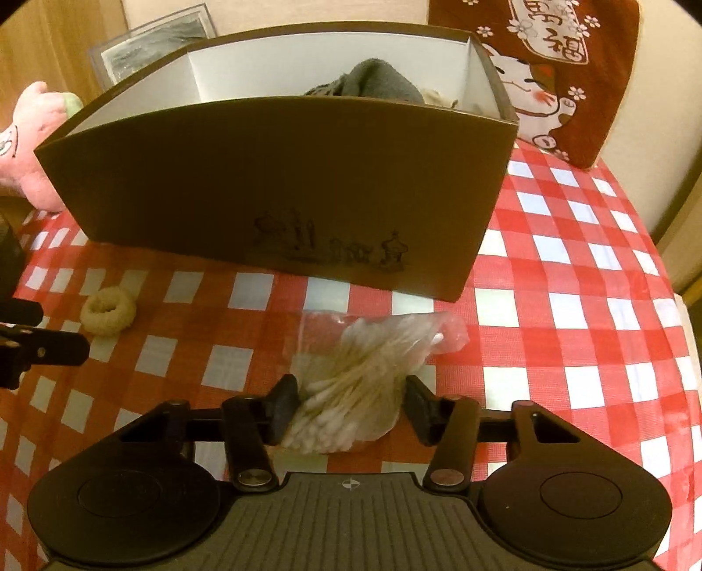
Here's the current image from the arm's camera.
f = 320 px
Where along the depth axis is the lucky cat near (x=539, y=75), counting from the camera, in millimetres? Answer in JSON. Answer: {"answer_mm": 231}
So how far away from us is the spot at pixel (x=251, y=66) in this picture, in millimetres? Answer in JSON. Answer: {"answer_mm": 298}
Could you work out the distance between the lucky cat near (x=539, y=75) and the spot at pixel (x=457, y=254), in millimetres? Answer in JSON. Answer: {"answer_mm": 259}
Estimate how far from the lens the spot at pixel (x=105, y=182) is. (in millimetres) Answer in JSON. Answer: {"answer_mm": 168}
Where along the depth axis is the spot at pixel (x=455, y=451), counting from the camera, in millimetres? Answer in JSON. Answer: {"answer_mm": 66}
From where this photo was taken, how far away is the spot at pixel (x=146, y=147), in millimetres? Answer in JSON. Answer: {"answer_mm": 138}
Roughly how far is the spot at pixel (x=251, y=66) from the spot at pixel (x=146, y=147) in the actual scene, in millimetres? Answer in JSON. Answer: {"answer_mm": 249}
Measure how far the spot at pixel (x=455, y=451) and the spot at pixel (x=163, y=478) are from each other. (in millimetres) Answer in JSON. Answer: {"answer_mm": 63}
